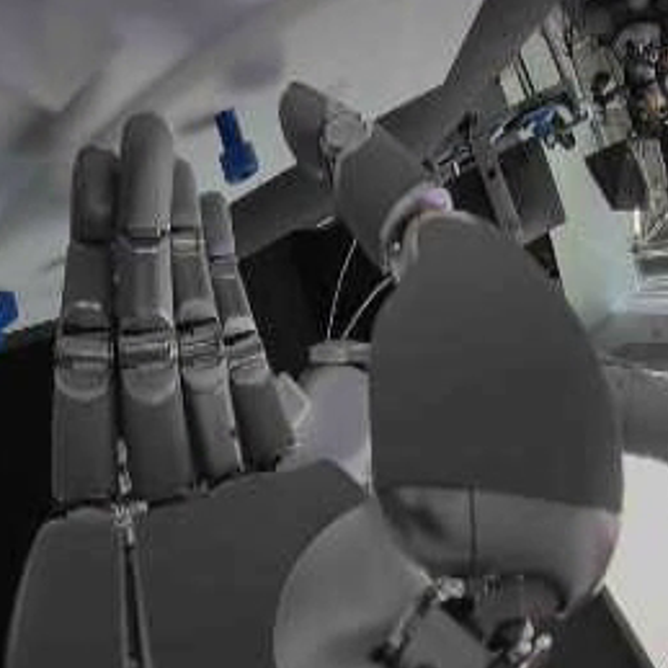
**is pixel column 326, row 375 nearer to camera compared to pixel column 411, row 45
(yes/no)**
no

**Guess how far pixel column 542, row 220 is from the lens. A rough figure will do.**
47 in

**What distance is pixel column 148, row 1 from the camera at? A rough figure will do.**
2 in

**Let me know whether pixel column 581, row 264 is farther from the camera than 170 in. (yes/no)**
no

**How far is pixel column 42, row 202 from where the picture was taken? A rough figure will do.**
4 in

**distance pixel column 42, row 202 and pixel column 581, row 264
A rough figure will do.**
165 in

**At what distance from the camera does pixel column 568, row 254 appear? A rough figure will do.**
125 in

